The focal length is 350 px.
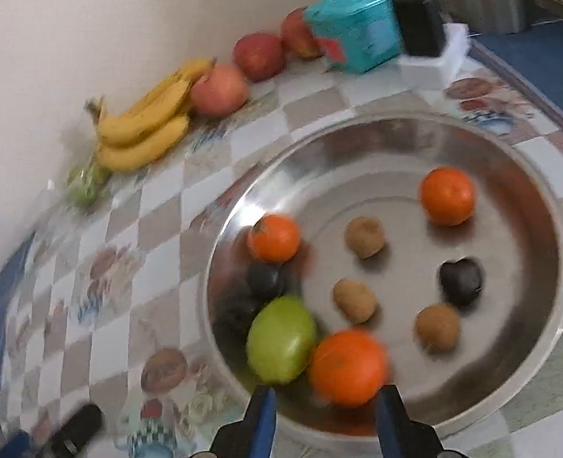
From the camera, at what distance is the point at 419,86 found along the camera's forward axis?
0.31m

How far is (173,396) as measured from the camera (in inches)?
9.11

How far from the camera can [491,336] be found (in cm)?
15.7

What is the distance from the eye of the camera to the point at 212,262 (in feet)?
0.81

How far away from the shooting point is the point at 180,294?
289 mm

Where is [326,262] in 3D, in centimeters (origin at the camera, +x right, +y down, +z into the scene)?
(3.1, 2.3, 23.8)

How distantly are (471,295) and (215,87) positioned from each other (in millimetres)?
372

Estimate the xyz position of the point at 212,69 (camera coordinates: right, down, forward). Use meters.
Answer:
(-0.093, -0.212, 0.420)

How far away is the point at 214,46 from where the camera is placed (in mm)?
498

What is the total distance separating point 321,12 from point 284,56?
12.4 centimetres

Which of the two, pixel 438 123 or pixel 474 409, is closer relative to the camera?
pixel 474 409

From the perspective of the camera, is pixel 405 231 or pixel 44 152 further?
pixel 44 152

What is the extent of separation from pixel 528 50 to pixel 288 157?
31.2 centimetres

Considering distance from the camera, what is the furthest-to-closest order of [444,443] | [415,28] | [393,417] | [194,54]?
[194,54] > [415,28] > [444,443] > [393,417]

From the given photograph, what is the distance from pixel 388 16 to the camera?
326 millimetres

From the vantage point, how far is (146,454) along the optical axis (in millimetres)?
210

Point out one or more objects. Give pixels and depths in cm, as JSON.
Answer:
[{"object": "orange", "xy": [347, 367], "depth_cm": 15.6}]

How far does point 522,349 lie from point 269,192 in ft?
0.68
